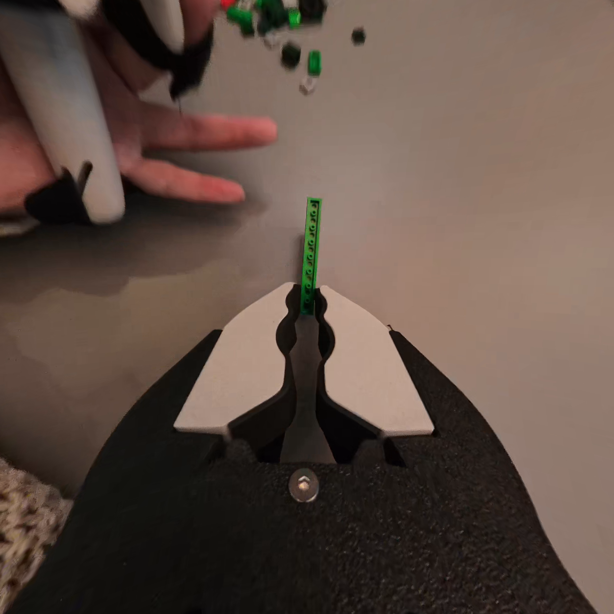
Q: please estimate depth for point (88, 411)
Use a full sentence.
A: The estimated depth of point (88, 411) from the camera is 13.6 cm.
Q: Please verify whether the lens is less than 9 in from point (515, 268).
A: yep
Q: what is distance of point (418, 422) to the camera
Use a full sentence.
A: From where the picture was taken, point (418, 422) is about 6.4 cm away.
